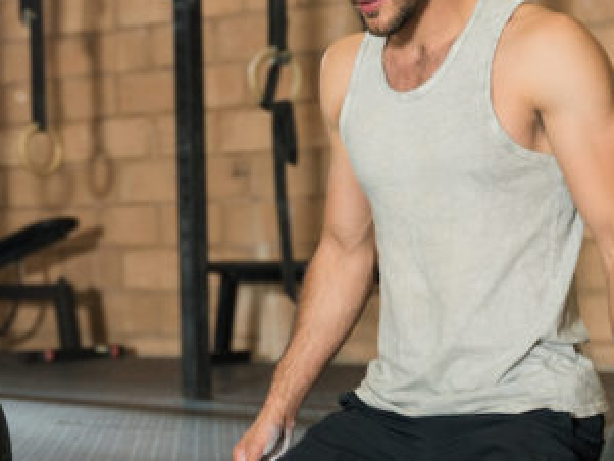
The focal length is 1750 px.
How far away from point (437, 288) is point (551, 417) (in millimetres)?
249

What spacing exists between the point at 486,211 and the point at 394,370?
0.29 m

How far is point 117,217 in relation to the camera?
8.18m

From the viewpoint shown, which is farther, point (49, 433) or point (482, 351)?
point (49, 433)

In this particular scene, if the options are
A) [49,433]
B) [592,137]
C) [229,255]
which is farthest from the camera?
[229,255]

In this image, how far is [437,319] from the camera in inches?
101

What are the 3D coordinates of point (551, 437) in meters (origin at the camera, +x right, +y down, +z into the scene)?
(0.34, 0.28, 2.43)

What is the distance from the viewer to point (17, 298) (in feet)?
26.1

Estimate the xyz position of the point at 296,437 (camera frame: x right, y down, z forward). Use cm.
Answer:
(-3, 56, 479)

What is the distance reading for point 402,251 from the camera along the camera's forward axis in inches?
102

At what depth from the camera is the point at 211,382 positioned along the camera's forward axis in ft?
20.2

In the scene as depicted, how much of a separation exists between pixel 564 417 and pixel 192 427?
287 cm

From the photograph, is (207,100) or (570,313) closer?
(570,313)

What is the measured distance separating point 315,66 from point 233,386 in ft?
5.57

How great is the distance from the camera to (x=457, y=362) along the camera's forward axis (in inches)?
100

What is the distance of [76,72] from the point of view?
8331mm

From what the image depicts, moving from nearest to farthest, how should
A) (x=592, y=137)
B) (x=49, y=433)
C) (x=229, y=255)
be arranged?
(x=592, y=137) → (x=49, y=433) → (x=229, y=255)

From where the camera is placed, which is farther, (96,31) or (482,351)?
(96,31)

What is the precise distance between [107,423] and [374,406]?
2844mm

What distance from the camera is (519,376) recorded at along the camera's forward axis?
8.21 feet

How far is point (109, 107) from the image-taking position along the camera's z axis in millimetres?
8203

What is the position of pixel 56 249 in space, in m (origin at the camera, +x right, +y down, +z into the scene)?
(-1.22, 0.09, 8.43)

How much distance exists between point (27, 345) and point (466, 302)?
6215 millimetres
